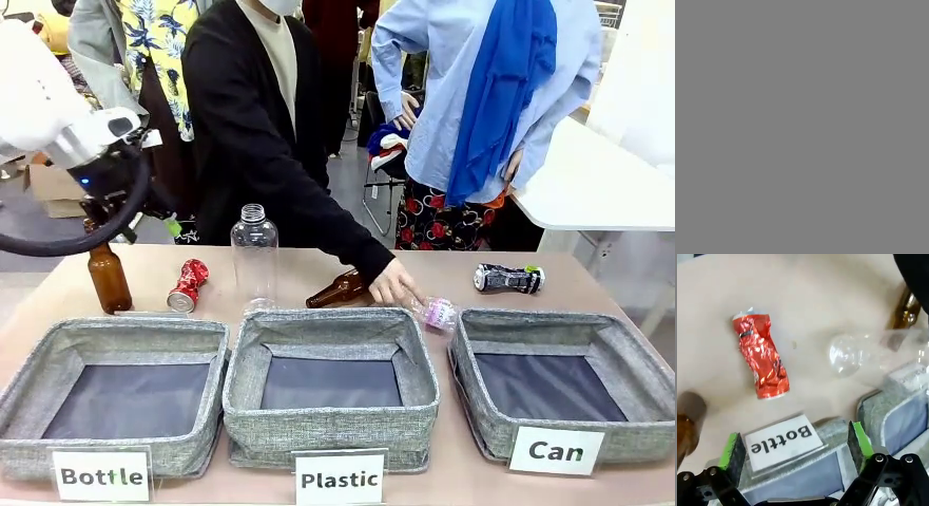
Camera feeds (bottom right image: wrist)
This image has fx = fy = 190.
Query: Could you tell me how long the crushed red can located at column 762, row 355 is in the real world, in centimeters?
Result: 11.9 centimetres.
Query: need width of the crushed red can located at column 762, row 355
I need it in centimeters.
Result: 4.7 centimetres.
